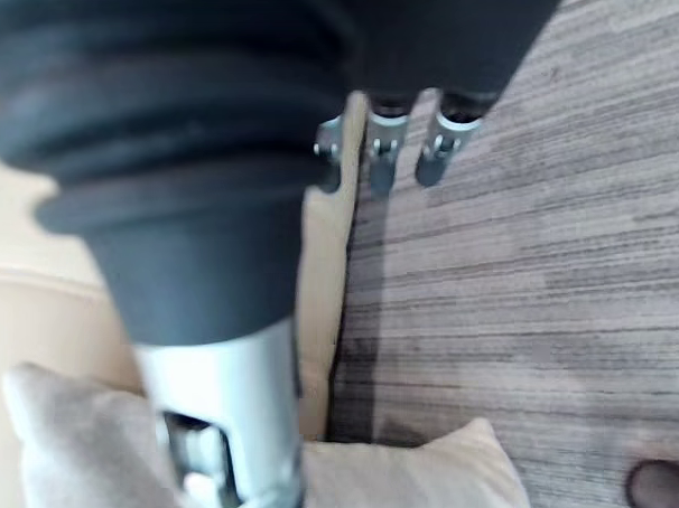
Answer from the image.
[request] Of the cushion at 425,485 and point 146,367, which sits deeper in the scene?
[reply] My answer is the cushion at 425,485.
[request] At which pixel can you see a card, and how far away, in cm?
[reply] This photo doesn't show any card.
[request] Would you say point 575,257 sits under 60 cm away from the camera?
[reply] Yes
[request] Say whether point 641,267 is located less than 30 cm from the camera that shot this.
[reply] No
